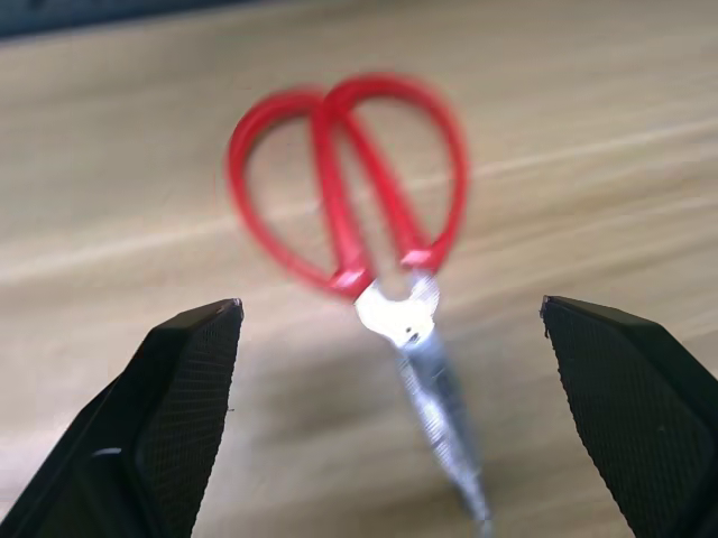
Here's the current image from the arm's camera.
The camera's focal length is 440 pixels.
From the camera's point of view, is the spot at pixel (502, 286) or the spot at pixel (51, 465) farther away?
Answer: the spot at pixel (502, 286)
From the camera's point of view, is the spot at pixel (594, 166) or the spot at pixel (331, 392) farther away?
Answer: the spot at pixel (594, 166)
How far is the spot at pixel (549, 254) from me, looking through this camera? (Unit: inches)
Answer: 6.7 inches
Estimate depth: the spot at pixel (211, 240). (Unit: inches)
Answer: 6.5 inches
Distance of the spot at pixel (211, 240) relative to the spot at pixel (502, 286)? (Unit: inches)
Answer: 4.3 inches
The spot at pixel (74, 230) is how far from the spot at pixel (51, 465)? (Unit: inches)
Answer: 5.5 inches
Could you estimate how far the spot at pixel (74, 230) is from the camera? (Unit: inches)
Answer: 6.7 inches
